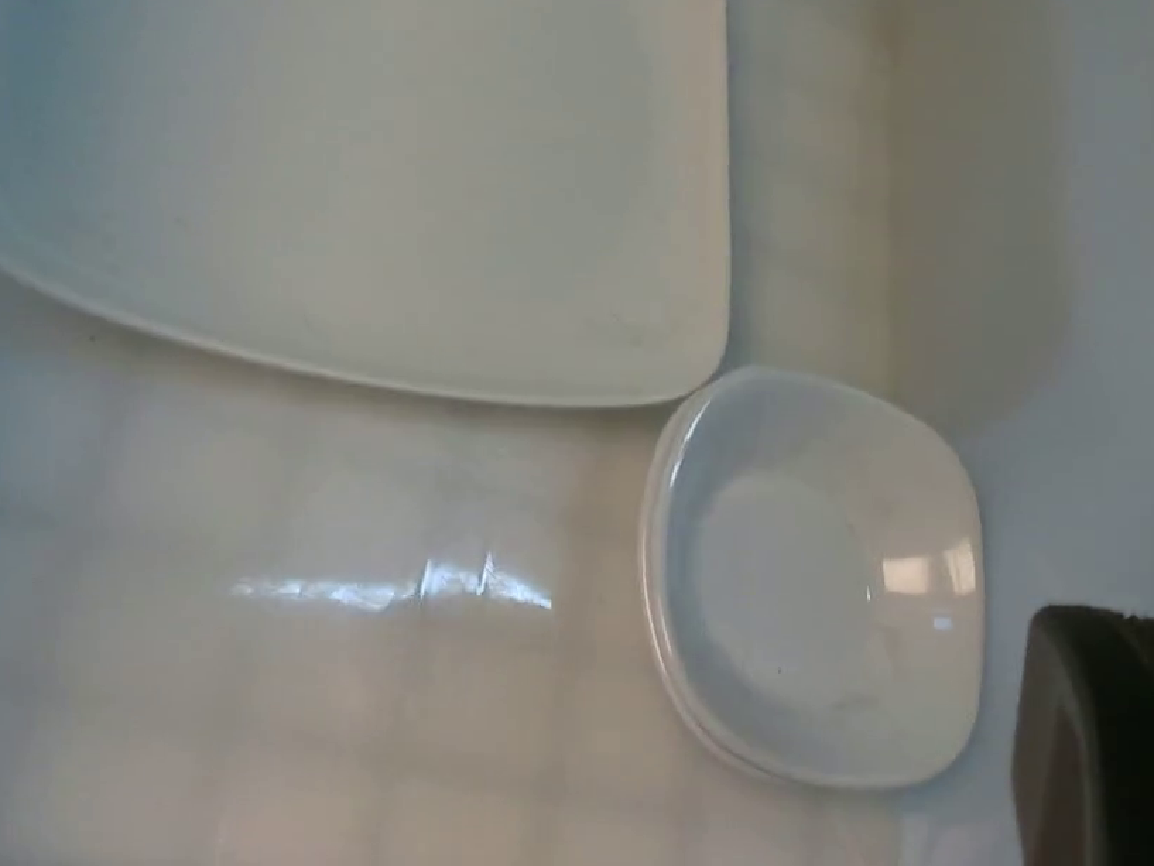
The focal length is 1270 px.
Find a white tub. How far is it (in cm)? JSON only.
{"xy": [187, 606], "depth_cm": 33.2}
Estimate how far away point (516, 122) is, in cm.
42.5
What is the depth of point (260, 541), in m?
0.346
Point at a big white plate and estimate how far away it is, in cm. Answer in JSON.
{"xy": [332, 108], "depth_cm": 39.3}
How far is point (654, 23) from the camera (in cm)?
46.4
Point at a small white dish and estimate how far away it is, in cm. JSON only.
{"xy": [808, 500], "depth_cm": 41.9}
